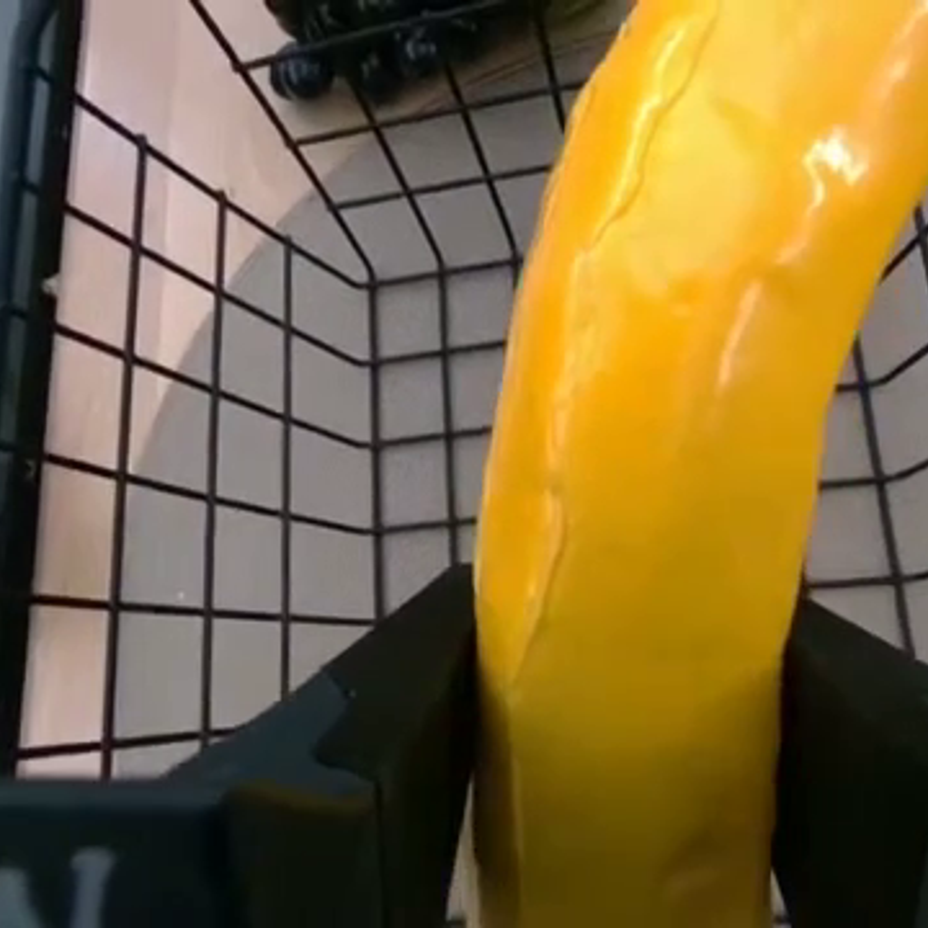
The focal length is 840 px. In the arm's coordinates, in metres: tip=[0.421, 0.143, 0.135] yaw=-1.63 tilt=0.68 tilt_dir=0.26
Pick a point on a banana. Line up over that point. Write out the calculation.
Banana: pixel (666, 411)
Where the gripper would land: (601, 600)
Error right in the image: about 0.012 m
Error up in the image: about 0.012 m
Image right, in the arm's axes = (cos(yaw), sin(yaw)) = (cos(-1.63), sin(-1.63)) = (-0.059, -0.998)
Image up, in the arm's axes = (-sin(yaw), cos(yaw)) = (0.998, -0.059)
Move = error right * image right + error up * image up = 0.012 * (-0.059, -0.998) + 0.012 * (0.998, -0.059) = (0.011, -0.013) m
Target = tip + move = (0.421, 0.143) + (0.011, -0.013) = (0.432, 0.130) m
Distance to move = sqrt(0.011^2 + (-0.013)^2) = 0.017 m
Lined up to begin with (within 0.02 m)? 0.017 < 0.02, so yes
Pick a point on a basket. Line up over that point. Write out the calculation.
Basket: pixel (215, 387)
Where the gripper would land: (601, 600)
Error right in the image: about -0.108 m
Error up in the image: about 0.064 m
Image right, in the arm's axes = (cos(yaw), sin(yaw)) = (cos(-1.63), sin(-1.63)) = (-0.059, -0.998)
Image up, in the arm's axes = (-sin(yaw), cos(yaw)) = (0.998, -0.059)
Move = error right * image right + error up * image up = -0.108 * (-0.059, -0.998) + 0.064 * (0.998, -0.059) = (0.070, 0.104) m
Target = tip + move = (0.421, 0.143) + (0.070, 0.104) = (0.491, 0.247) m
Distance to move = sqrt(0.070^2 + 0.104^2) = 0.125 m
Lined up to begin with (within 0.02 m)? 0.125 >= 0.02, so no
